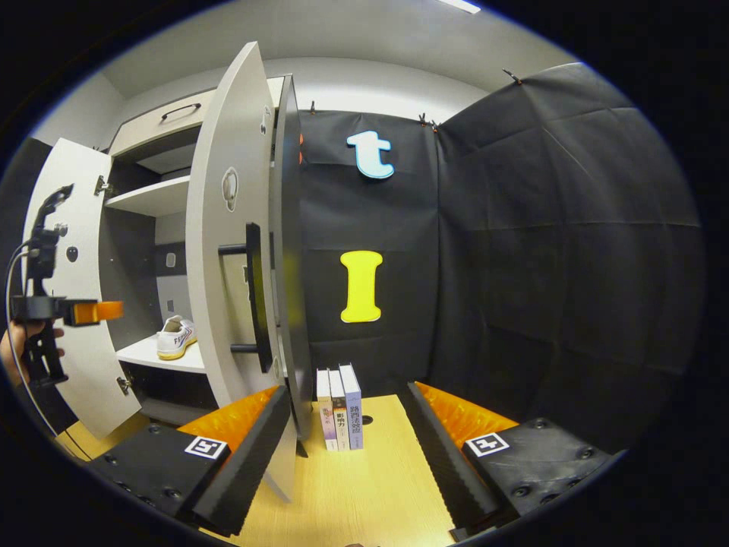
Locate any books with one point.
column 338, row 409
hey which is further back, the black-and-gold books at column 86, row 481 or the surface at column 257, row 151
not in the image
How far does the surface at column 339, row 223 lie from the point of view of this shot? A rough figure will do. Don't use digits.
nine hundred eleven millimetres
